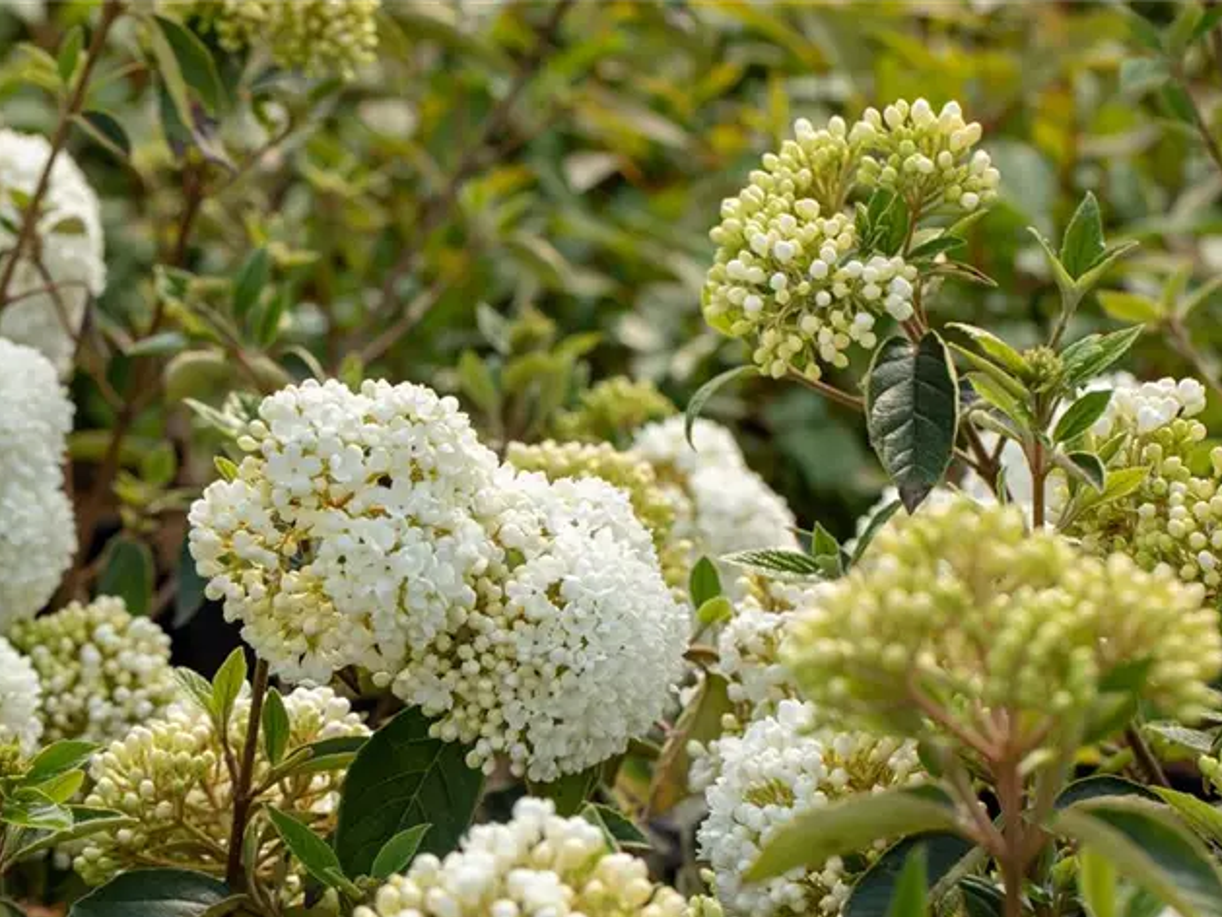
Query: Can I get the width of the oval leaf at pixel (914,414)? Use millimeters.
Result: 20
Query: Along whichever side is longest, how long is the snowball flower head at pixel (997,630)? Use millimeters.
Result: 80
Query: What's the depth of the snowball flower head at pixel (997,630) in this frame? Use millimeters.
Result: 572
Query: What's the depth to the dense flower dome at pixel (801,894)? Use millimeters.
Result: 673
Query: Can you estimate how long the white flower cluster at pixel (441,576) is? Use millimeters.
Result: 110
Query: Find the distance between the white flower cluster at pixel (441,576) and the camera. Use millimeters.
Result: 671
